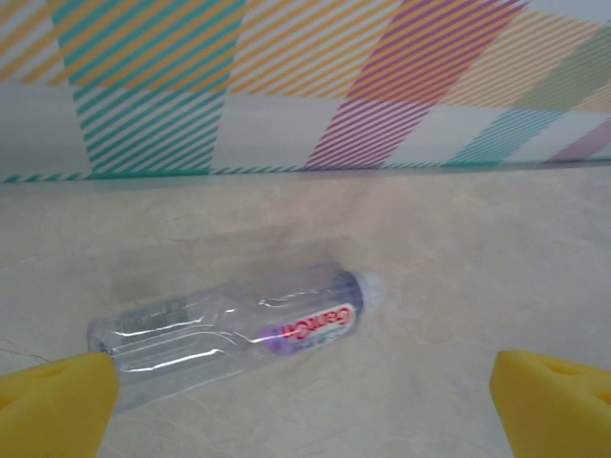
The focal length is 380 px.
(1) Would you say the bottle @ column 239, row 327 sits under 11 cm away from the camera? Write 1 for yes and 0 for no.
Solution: 0
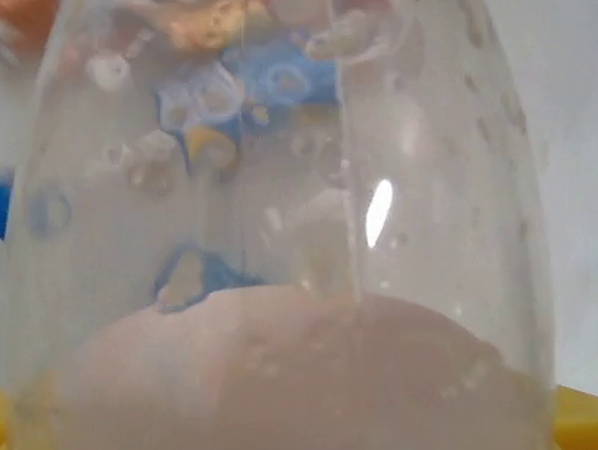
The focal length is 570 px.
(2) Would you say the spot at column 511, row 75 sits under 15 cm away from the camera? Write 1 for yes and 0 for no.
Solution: 0
